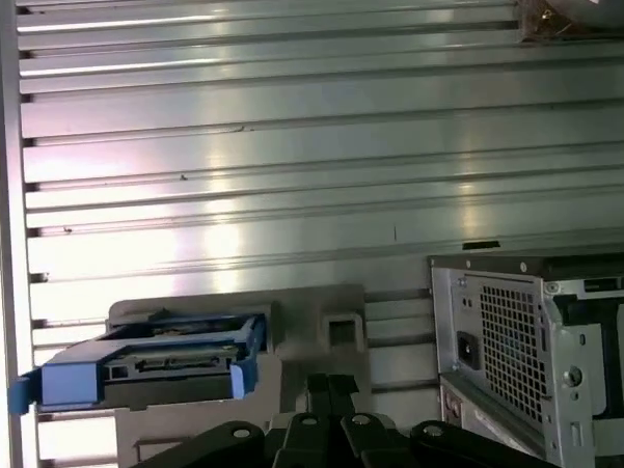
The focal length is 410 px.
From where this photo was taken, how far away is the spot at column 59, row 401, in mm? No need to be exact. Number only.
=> 193
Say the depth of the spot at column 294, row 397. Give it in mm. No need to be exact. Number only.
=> 342
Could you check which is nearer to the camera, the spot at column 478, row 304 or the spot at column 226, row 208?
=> spot at column 478, row 304
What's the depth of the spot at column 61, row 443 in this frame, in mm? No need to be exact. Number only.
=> 345
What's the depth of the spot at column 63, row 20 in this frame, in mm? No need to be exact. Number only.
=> 362
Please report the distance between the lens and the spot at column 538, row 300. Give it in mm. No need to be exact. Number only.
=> 203
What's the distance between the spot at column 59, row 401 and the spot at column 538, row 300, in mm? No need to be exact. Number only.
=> 237
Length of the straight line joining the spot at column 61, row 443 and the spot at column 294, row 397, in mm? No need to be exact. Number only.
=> 205
